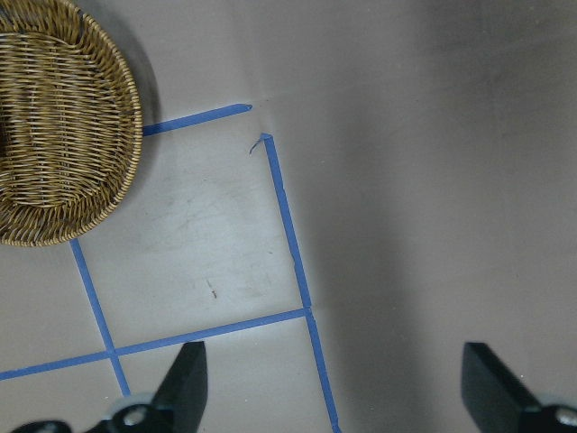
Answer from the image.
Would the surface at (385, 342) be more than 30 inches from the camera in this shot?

No

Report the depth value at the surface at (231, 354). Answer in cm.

The camera is 49.1 centimeters from the surface at (231, 354).

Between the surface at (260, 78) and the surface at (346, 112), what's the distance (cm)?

Looks like 9.5 centimeters.

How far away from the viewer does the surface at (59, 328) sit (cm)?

Approximately 48.6 centimeters.

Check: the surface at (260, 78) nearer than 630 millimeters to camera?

Yes

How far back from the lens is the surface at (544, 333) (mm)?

485 millimeters.

